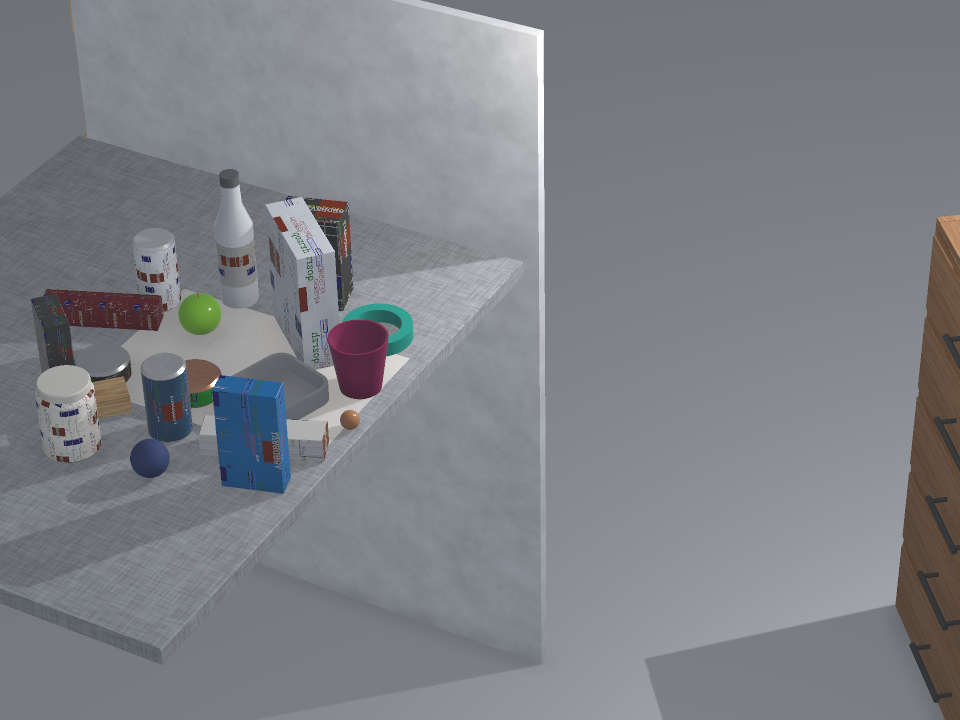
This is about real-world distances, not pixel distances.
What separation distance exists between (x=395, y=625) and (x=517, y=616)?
10.40 inches

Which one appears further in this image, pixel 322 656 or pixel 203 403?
pixel 322 656

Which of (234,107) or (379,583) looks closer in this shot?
(234,107)

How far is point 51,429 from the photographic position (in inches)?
144.62

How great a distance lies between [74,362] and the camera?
3.744 meters

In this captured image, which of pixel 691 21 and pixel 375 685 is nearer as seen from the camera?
pixel 375 685

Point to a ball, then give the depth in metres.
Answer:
[149,458], 3.643 metres

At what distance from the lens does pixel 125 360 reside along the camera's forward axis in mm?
3853

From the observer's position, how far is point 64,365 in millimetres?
3699

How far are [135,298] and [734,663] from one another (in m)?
1.380

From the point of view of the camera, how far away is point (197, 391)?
3.791 metres

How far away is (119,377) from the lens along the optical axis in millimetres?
3825

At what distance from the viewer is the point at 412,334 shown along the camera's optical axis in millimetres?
3937

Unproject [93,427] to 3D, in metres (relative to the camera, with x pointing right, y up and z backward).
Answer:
(-0.561, -0.098, -3.697)

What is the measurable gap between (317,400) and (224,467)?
0.219 metres

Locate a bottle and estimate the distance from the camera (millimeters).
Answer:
(235,246), 3951 millimeters

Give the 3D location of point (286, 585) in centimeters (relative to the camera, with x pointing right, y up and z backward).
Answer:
(-37.0, -43.1, -486.2)

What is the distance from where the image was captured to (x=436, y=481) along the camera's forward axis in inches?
178.92

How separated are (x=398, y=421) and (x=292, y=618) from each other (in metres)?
0.512
